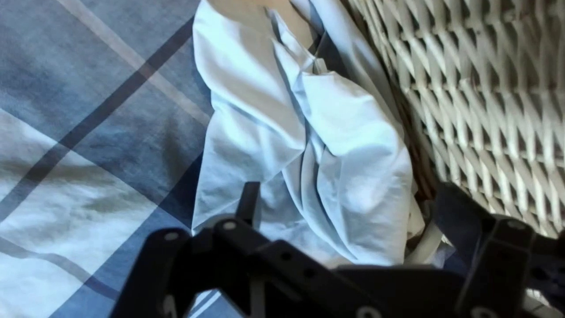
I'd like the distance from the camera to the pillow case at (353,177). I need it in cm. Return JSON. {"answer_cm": 26.1}
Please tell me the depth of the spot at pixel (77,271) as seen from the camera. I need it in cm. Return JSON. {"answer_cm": 25.6}
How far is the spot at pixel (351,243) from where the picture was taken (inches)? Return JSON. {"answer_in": 9.9}
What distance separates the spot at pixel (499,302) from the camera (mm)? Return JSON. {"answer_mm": 72}
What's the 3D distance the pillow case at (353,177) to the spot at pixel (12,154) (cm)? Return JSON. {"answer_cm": 24.1}
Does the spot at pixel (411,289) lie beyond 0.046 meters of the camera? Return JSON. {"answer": true}
